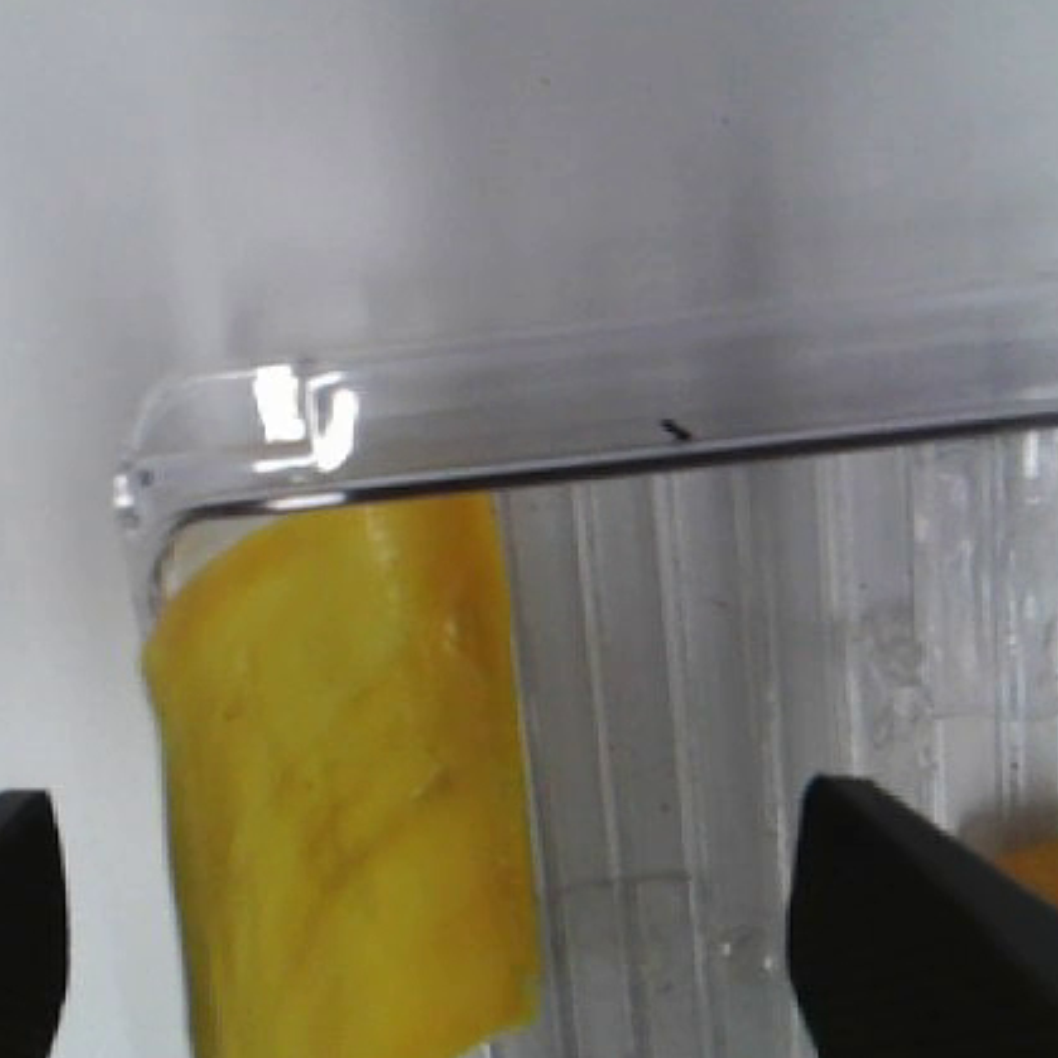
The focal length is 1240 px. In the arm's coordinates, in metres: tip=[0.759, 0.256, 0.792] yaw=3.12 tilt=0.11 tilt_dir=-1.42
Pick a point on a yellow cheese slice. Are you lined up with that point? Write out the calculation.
Yellow cheese slice: at (332, 670)
Spot straight below the gripper: (424, 689)
Offset right in the picture ~ -0.011 m
Offset up in the picture ~ 0.006 m
Picture right, in the arm's axes = (cos(yaw), sin(yaw)) = (cos(3.12), sin(3.12)) = (-1.000, 0.022)
Picture up, in the arm's axes = (-sin(yaw), cos(yaw)) = (-0.022, -1.000)
Move = offset right * picture right + offset up * picture up = -0.011 * (-1.000, 0.022) + 0.006 * (-0.022, -1.000) = (0.011, -0.006) m
Target = tip + move = (0.759, 0.256) + (0.011, -0.006) = (0.770, 0.250) m
Length of the move = sqrt(0.011**2 + (-0.006)**2) = 0.013 m
Lined up (within 0.02 m)? 0.013 < 0.02, so yes
